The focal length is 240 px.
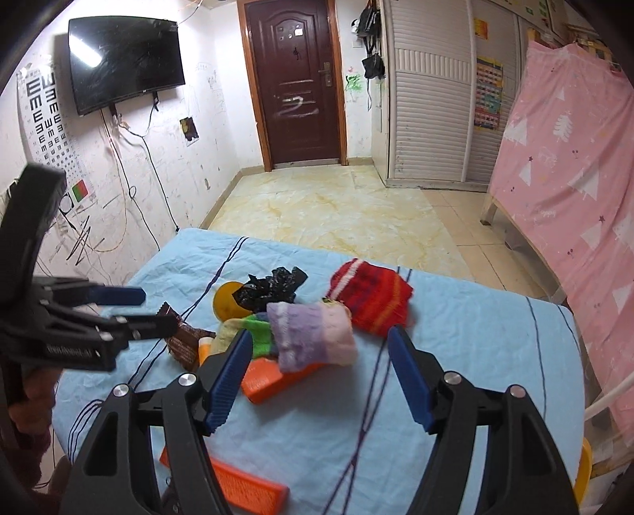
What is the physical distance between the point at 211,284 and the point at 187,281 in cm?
3.7

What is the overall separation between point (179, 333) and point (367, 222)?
5.122 ft

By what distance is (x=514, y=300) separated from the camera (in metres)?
0.203

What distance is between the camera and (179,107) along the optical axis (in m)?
1.203

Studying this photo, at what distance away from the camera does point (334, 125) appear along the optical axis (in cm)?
215.9

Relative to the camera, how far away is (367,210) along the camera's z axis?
173.5 centimetres

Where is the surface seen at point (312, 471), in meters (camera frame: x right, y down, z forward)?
(-0.004, 0.138, 0.125)

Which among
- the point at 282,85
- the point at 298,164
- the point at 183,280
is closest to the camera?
the point at 183,280

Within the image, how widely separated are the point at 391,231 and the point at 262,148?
1.671 metres

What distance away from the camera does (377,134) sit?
194.0 centimetres

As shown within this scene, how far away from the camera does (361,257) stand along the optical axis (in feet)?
4.542

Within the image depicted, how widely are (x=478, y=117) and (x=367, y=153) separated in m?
1.243

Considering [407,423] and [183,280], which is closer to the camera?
[407,423]

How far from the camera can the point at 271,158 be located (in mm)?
2420

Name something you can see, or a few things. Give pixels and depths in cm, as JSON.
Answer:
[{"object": "orange box", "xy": [274, 378], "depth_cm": 15.7}, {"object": "wrapper", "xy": [184, 345], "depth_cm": 18.7}]

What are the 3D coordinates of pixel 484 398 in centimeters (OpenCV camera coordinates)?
(5.9, 4.6, 6.3)

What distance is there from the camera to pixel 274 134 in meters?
2.228

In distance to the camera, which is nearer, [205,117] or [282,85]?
[205,117]
